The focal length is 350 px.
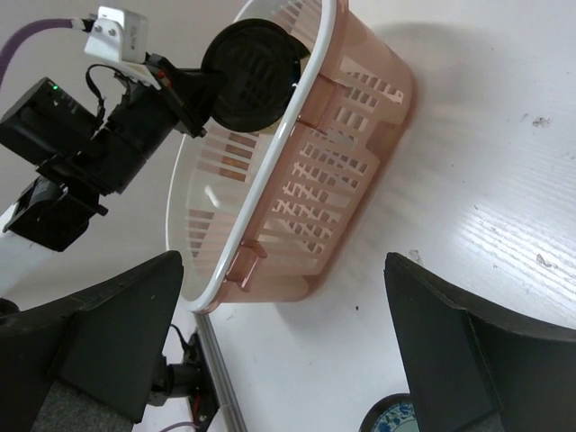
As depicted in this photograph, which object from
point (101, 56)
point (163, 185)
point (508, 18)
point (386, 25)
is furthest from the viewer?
point (163, 185)

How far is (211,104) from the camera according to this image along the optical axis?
44.9cm

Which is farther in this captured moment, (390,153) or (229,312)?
(229,312)

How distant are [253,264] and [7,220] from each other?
0.852ft

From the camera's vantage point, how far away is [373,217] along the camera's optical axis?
432 mm

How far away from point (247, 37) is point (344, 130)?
0.647ft

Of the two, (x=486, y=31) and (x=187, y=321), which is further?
(x=187, y=321)

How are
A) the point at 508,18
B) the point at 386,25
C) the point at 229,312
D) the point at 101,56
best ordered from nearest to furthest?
the point at 101,56, the point at 508,18, the point at 386,25, the point at 229,312

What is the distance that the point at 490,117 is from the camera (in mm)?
336

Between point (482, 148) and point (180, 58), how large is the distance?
597mm

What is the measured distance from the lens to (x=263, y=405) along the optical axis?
52.7 cm

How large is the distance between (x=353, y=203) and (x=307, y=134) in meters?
0.129

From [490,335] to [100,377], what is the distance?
0.090 metres

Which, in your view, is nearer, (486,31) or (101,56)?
(101,56)

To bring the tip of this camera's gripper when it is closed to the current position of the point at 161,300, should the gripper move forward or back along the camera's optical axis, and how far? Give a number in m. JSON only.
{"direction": "back", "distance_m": 0.024}

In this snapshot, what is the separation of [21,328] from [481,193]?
347 mm

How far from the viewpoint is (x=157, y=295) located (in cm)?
12.2

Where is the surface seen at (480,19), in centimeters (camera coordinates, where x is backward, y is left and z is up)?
(-37.0, -19.5, 20.6)

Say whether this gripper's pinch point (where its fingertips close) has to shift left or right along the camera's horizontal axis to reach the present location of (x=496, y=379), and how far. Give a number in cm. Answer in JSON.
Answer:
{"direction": "right", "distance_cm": 4.4}

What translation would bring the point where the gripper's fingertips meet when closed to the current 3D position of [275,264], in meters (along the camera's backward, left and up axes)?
(-0.253, 0.017, -0.039)

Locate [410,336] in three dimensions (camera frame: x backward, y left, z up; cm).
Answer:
(-11.4, -3.7, -4.0)

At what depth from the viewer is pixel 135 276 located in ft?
0.357

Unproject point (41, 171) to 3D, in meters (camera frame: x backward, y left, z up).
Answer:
(-0.334, 0.243, 0.040)

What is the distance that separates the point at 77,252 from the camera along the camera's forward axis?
78.6 centimetres

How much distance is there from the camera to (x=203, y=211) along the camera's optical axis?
601mm

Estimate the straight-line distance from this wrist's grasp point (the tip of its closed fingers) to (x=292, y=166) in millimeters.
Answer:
207

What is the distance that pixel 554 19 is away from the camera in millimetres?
309
